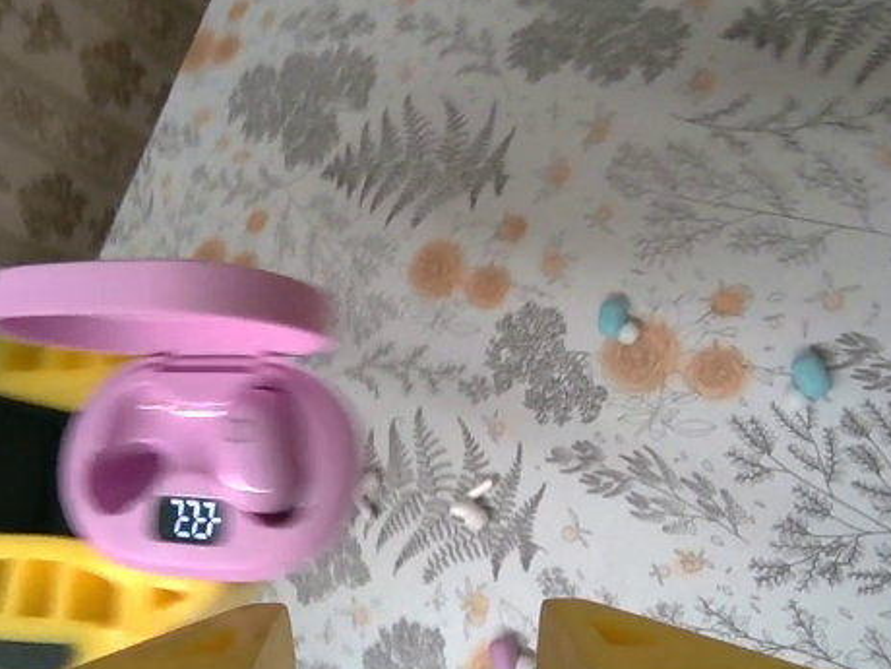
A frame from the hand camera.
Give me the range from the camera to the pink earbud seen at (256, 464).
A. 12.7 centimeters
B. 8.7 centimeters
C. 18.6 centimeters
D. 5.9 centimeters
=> A. 12.7 centimeters
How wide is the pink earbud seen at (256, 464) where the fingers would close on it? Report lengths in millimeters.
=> 12 millimeters
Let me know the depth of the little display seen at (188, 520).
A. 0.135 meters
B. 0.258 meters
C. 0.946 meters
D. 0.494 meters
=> A. 0.135 meters
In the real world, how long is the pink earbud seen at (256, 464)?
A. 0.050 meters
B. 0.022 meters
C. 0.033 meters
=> B. 0.022 meters
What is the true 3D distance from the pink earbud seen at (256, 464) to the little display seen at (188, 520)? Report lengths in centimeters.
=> 1.9 centimeters
